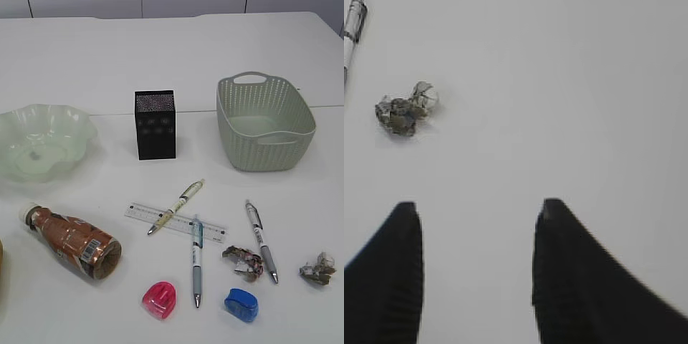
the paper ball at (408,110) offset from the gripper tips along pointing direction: 257 mm
